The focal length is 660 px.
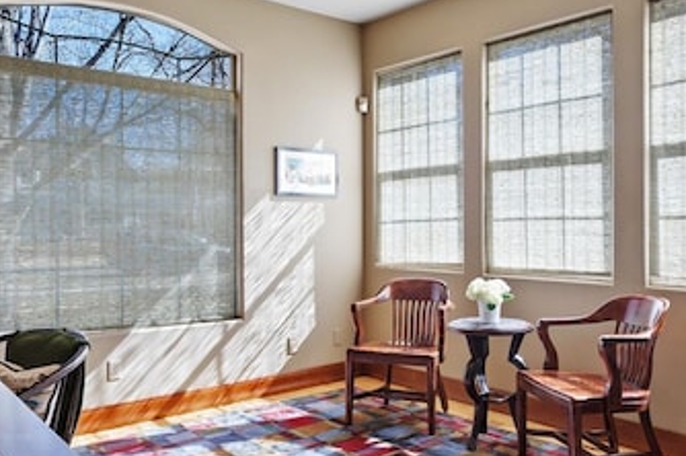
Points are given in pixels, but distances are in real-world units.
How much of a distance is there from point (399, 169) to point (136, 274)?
209 cm

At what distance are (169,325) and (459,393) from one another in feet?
6.63

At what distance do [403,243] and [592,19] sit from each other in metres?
2.12

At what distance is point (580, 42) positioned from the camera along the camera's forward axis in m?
3.88

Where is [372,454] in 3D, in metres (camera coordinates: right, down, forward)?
(0.16, 1.20, 3.50)

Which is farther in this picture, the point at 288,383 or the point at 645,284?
the point at 288,383

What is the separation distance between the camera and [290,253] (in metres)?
5.00

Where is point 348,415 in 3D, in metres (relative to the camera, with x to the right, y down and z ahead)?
(0.04, 1.14, 4.04)

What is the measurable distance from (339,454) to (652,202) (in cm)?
216

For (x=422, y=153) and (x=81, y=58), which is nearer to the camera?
(x=81, y=58)

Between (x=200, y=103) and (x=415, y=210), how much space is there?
1.73 metres

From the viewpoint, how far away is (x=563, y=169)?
3.99 metres

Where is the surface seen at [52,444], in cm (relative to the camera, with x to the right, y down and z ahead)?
(-50, 37, 117)

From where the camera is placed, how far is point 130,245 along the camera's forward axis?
4.30 meters

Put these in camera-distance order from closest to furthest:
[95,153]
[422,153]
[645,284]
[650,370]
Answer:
[650,370] → [645,284] → [95,153] → [422,153]

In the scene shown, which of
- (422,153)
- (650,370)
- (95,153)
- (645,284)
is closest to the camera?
(650,370)

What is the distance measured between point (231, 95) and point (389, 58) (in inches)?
51.2

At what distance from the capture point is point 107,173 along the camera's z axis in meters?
4.21

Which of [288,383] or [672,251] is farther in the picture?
[288,383]

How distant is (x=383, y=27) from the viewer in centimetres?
525

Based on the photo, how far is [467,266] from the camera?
456cm

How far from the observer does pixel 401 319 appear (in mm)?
4572

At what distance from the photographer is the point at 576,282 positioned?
12.7 ft
